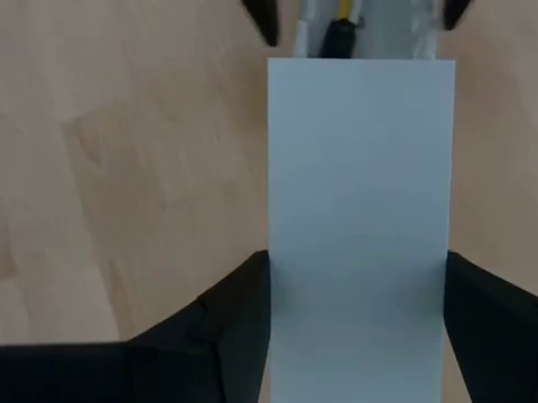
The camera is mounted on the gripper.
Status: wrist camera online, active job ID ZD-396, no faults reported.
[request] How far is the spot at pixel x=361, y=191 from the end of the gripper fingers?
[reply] ~1.0 inches.
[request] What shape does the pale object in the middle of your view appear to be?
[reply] It looks like a tall rectangle.
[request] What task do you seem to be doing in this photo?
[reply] Gripping a pale box-like object
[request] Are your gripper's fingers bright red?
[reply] No, the gripper's fingers are black.
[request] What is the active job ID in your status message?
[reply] The active job ID is ZD-396.
